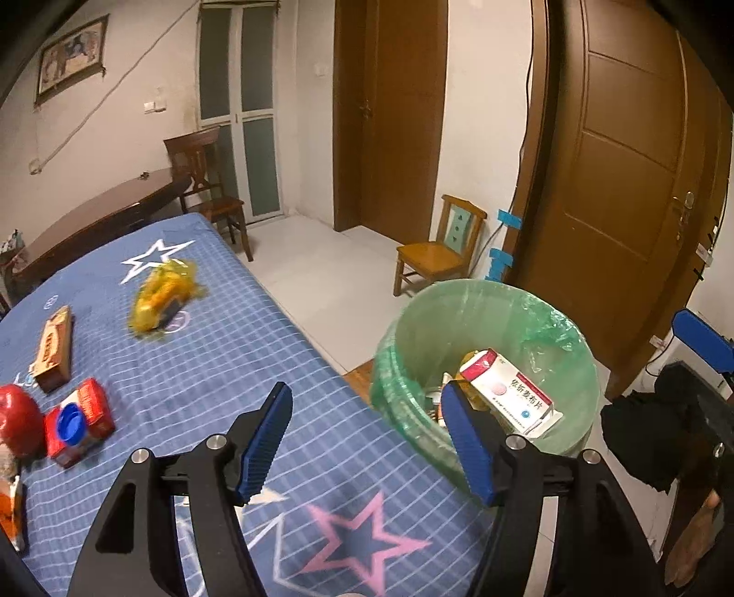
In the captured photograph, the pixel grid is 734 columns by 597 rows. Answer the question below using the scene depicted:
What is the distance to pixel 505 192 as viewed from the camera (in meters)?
1.027

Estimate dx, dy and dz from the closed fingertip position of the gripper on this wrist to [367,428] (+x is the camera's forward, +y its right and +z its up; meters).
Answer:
(0.055, 0.000, -0.047)

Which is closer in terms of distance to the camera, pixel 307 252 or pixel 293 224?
pixel 307 252

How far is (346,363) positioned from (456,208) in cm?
87.1

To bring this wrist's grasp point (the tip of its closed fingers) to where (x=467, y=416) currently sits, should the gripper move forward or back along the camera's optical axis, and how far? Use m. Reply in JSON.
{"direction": "back", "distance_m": 0.043}

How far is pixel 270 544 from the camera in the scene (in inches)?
4.61

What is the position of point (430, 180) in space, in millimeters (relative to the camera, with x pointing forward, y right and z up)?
(1303, 326, 676)

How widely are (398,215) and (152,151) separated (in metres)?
1.874

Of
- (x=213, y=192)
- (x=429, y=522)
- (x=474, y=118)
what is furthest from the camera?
(x=213, y=192)

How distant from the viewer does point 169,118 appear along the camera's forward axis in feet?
4.084

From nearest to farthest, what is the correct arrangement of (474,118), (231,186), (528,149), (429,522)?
(429,522) → (528,149) → (474,118) → (231,186)

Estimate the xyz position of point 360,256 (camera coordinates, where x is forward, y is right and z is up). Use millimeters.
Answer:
(1824, -40, 366)

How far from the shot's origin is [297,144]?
6.682 feet

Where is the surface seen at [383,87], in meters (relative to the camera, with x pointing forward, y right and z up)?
(1.384, 0.109, 1.448)

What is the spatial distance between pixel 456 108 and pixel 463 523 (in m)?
1.410

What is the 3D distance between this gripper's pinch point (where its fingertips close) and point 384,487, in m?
0.080

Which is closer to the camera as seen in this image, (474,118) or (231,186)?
(474,118)

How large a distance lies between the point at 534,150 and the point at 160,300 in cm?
124.0

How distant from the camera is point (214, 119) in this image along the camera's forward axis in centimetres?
152.8

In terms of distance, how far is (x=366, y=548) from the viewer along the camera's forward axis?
0.121 metres

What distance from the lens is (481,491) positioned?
0.205 ft

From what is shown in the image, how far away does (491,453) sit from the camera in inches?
2.72

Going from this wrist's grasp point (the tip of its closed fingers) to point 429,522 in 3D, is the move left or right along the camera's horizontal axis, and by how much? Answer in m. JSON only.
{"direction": "right", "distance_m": 0.038}

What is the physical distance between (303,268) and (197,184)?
1.049 metres

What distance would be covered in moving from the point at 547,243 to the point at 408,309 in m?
1.248

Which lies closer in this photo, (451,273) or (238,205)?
(451,273)

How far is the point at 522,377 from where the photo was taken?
300 mm
